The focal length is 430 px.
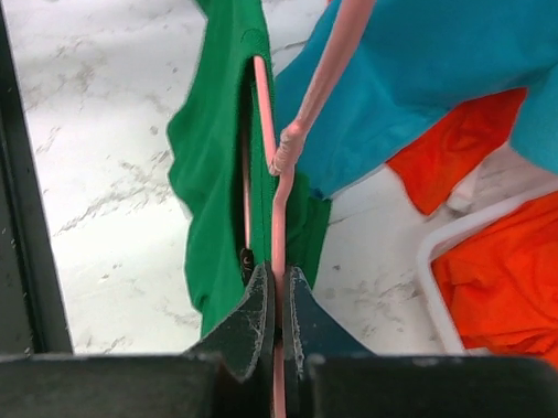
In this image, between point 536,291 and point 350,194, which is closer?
point 536,291

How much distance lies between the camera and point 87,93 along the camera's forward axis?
528 mm

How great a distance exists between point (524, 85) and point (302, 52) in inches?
10.53

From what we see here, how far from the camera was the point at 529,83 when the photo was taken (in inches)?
14.92

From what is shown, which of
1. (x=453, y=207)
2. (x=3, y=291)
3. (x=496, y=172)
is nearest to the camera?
(x=3, y=291)

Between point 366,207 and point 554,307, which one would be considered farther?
point 366,207

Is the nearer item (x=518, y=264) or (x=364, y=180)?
(x=518, y=264)

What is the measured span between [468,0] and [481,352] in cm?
35.3

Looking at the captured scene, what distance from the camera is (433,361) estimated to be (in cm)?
3.4

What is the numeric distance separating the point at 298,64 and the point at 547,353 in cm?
42.9

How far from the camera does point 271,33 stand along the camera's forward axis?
58.0 centimetres

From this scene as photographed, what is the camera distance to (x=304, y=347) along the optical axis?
8.0 centimetres

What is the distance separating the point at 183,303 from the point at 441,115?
387 millimetres

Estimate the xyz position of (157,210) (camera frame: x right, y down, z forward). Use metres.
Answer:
(-0.140, 0.001, 0.500)

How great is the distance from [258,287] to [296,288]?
0.035 ft

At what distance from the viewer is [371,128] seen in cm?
54.2

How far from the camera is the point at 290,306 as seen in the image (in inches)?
4.18

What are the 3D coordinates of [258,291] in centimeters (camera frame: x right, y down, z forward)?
(-0.6, 2.2, 11.7)

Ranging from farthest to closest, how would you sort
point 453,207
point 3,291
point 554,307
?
point 453,207 → point 3,291 → point 554,307

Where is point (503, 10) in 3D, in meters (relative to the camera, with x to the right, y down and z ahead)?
(0.194, -0.172, 0.370)

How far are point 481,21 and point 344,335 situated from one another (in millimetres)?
404

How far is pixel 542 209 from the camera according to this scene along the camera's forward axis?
0.432 metres

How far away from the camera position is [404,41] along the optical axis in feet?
1.625
